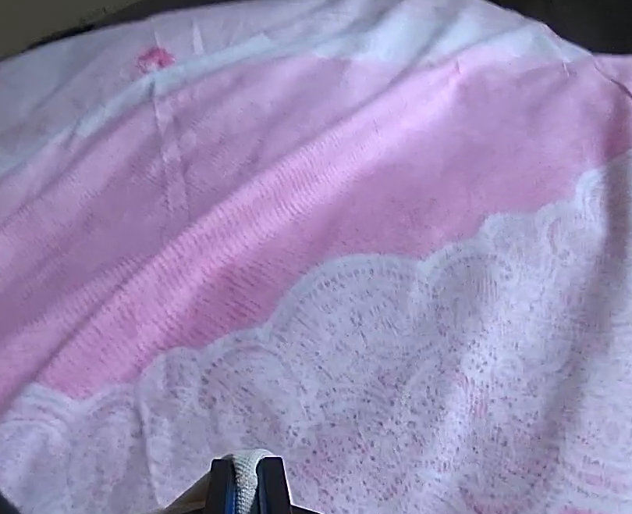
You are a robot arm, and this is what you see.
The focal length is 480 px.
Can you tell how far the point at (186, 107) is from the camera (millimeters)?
334 millimeters
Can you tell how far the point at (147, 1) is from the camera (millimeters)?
1503 millimeters
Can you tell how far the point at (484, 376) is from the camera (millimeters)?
147 millimeters
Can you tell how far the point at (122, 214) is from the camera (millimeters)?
283 millimeters
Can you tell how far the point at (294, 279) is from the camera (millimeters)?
195 millimeters
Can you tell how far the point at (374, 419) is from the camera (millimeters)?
144 millimeters
